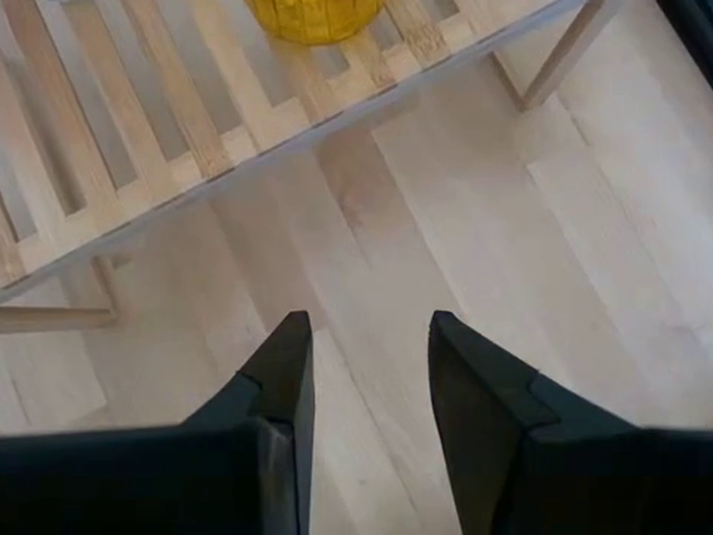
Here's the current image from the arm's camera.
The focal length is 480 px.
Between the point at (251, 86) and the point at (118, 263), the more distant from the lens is the point at (118, 263).
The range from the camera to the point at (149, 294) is 38.4cm.
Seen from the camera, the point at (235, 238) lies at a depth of 38.6cm.
